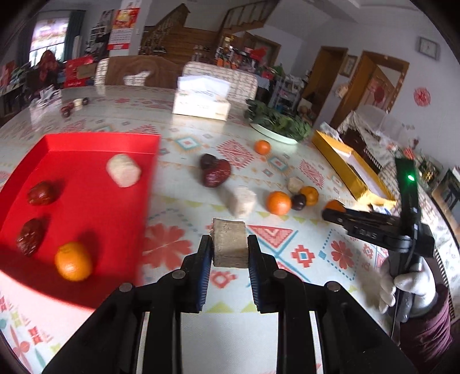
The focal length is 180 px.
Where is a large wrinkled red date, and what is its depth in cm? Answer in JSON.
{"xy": [218, 173], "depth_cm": 23.0}
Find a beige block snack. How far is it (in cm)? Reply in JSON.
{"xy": [229, 234], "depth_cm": 11.5}
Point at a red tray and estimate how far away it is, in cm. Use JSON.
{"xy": [93, 212], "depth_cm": 15.5}
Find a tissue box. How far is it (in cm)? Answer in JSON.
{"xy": [187, 104], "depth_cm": 38.4}
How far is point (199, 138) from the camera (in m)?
0.338
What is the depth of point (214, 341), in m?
0.110
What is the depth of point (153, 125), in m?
0.332
